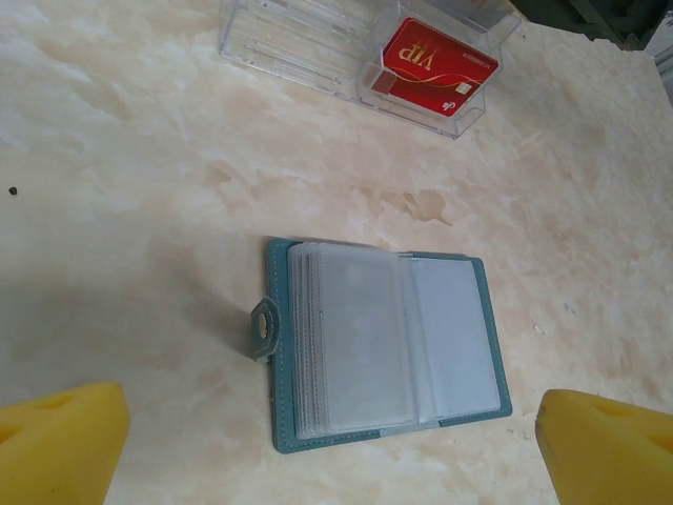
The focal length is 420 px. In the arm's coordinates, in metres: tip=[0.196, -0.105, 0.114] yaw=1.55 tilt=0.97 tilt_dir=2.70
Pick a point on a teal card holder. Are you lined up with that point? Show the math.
Teal card holder: pixel (389, 342)
Going straight down, the gripper lands at: (206, 415)
Error right in the image ≈ 0.093 m
Error up in the image ≈ 0.039 m
Image right, in the arm's axes = (cos(yaw), sin(yaw)) = (cos(1.55), sin(1.55)) = (0.021, 1.000)
Image up, in the arm's axes = (-sin(yaw), cos(yaw)) = (-1.000, 0.021)
Move = error right * image right + error up * image up = 0.093 * (0.021, 1.000) + 0.039 * (-1.000, 0.021) = (-0.037, 0.094) m
New position = tip + move = (0.196, -0.105) + (-0.037, 0.094) = (0.159, -0.011) m
Distance to move = sqrt((-0.037)^2 + 0.094^2) = 0.101 m
Lined up (within 0.02 m)? 0.101 >= 0.02, so no
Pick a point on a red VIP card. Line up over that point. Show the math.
Red VIP card: pixel (431, 68)
Going straight down, the gripper lands at: (206, 415)
Error right in the image ≈ 0.120 m
Error up in the image ≈ 0.230 m
Image right, in the arm's axes = (cos(yaw), sin(yaw)) = (cos(1.55), sin(1.55)) = (0.021, 1.000)
Image up, in the arm's axes = (-sin(yaw), cos(yaw)) = (-1.000, 0.021)
Move = error right * image right + error up * image up = 0.120 * (0.021, 1.000) + 0.230 * (-1.000, 0.021) = (-0.227, 0.125) m
New position = tip + move = (0.196, -0.105) + (-0.227, 0.125) = (-0.031, 0.020) m
Distance to move = sqrt((-0.227)^2 + 0.125^2) = 0.259 m
Lined up before the move (within 0.02 m)? 0.259 >= 0.02, so no
